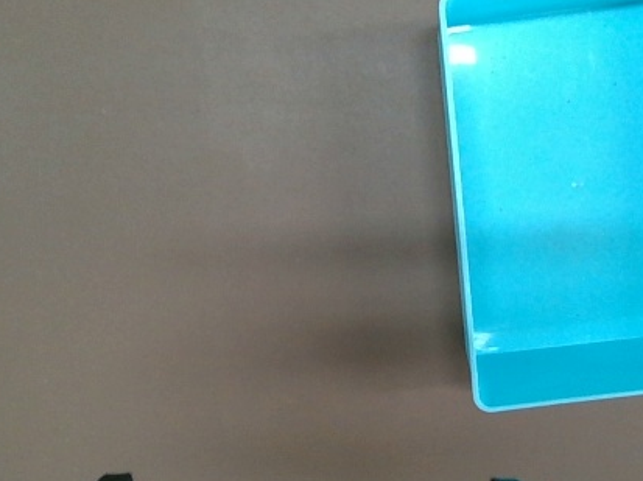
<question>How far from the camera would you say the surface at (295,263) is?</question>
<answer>~0.561 m</answer>
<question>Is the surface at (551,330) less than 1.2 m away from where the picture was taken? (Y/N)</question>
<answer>Y</answer>
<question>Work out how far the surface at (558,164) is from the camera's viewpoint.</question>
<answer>~0.526 m</answer>
